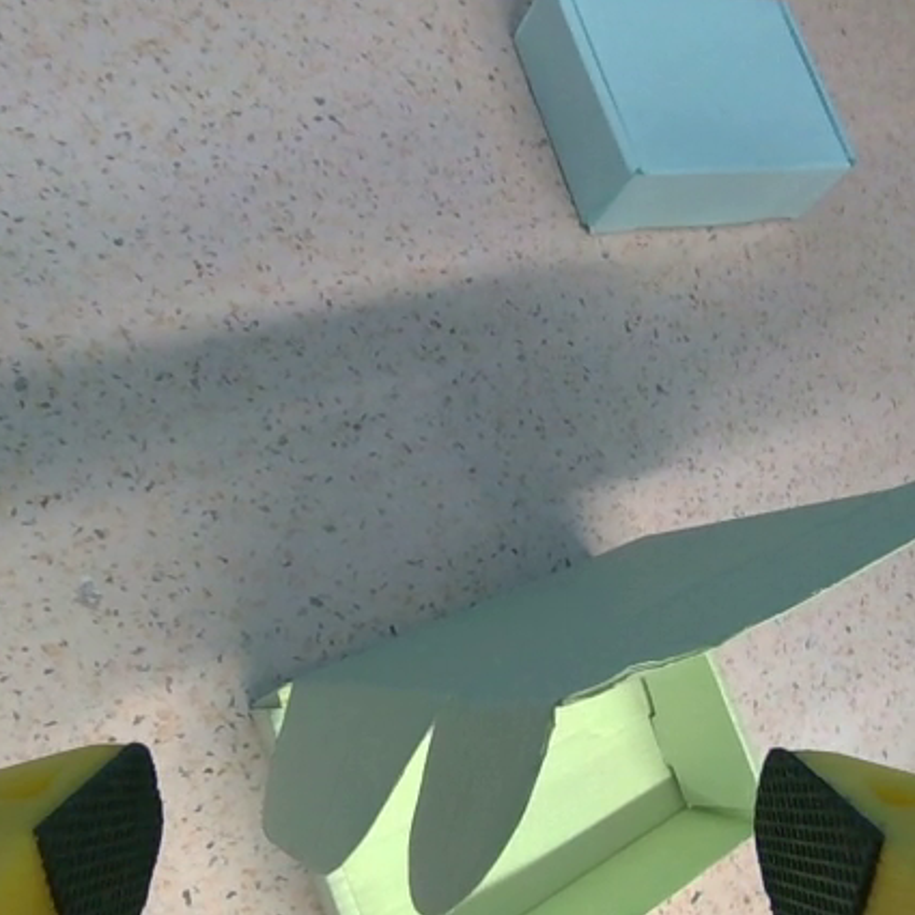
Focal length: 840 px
Along the gripper's pointing direction, the finished light blue box @ [687, 113] lies ahead of the fingertips by 14 in.
The TCP must translate sideways to align with the finished light blue box @ [687, 113], by 4 in right.
Seen from the hand camera, aiming at the finished light blue box @ [687, 113] calls for a shift up.
